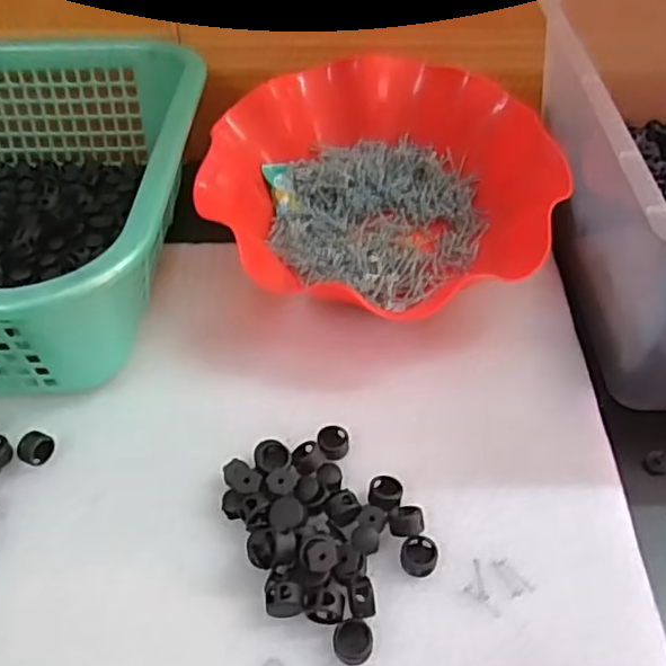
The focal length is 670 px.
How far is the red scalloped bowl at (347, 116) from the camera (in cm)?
45.5
